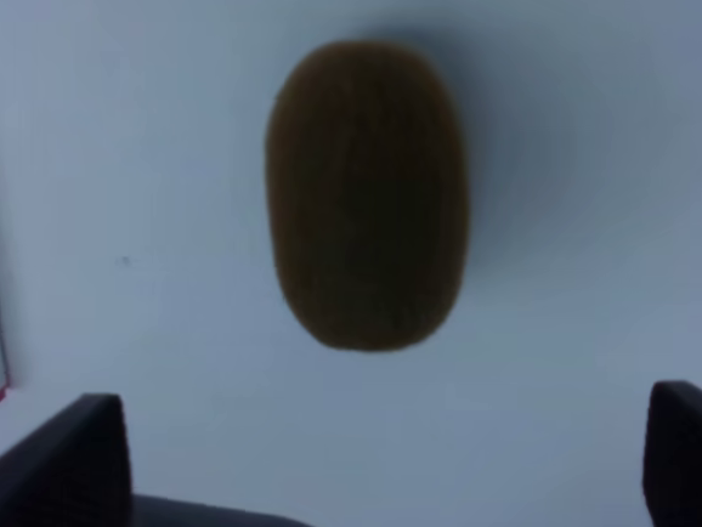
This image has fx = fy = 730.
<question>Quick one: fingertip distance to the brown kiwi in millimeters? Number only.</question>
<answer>73</answer>
